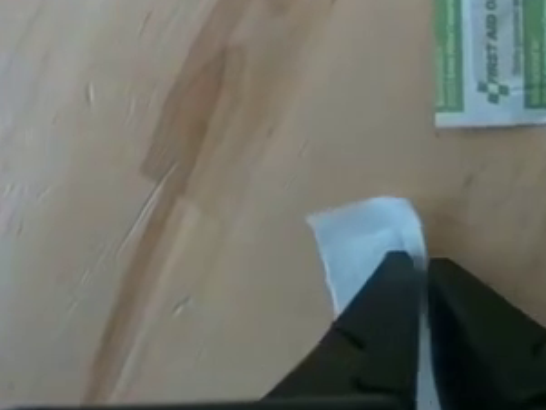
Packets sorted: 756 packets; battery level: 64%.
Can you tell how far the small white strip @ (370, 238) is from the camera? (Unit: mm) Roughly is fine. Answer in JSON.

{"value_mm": 110}

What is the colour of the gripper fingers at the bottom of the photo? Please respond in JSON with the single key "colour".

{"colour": "black"}

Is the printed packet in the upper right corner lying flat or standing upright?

The printed packet is lying flat on the wooden surface.

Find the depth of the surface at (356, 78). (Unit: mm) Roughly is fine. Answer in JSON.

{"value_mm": 106}

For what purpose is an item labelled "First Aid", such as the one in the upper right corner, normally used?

It is normally used to treat minor injuries, such as small cuts and grazes.

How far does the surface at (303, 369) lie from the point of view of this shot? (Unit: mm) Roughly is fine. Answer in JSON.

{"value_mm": 67}

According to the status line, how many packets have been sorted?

756 packets

